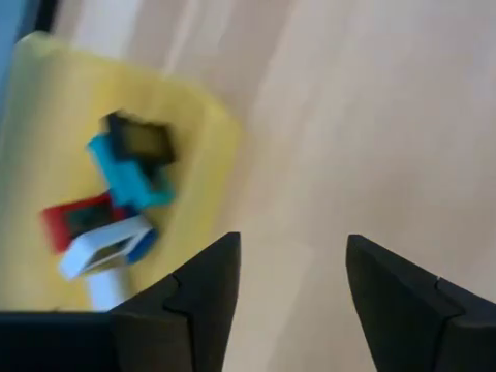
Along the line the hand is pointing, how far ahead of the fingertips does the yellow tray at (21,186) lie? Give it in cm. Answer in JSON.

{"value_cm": 19.2}

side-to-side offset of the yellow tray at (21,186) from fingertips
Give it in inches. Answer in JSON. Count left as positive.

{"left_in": 9.2}

